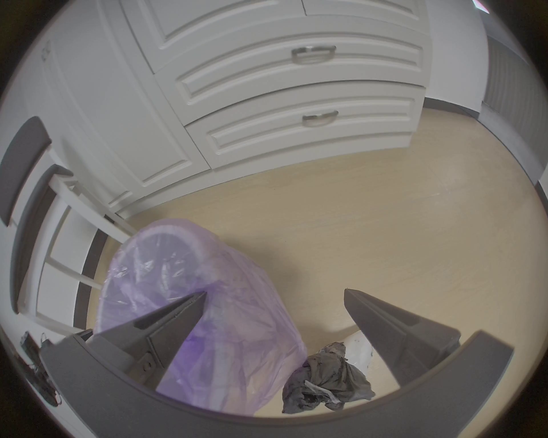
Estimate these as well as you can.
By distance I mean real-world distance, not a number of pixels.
dist the spot at (344, 130) to the spot at (373, 188)? A rough figure will do. Don't use digits. -> Twenty-one centimetres
how far the spot at (148, 183) from the spot at (268, 131)
A rough figure will do. Don't use digits. -> Fifty-five centimetres
which of the spot at (268, 131) and the spot at (300, 312) does the camera see from farther away -> The spot at (268, 131)
